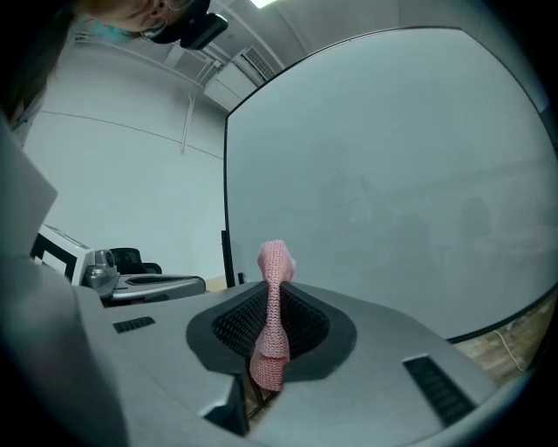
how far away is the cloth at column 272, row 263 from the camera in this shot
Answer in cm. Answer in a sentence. Relative to the camera, the cloth at column 272, row 263 sits at a depth of 11.2cm.
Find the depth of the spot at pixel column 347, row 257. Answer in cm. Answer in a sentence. The spot at pixel column 347, row 257 appears at a camera distance of 25.0cm.
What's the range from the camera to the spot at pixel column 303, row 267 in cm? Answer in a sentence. From where the picture was taken, the spot at pixel column 303, row 267 is about 30.3cm away.
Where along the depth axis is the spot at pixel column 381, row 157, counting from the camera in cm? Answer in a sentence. Looking through the camera, the spot at pixel column 381, row 157 is about 21.2cm away.
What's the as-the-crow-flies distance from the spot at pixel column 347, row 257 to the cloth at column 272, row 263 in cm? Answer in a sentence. Going straight from the spot at pixel column 347, row 257 to the cloth at column 272, row 263 covers 20.8cm.
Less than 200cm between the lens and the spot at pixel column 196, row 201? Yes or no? yes
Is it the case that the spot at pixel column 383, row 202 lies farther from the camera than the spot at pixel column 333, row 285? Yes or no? no
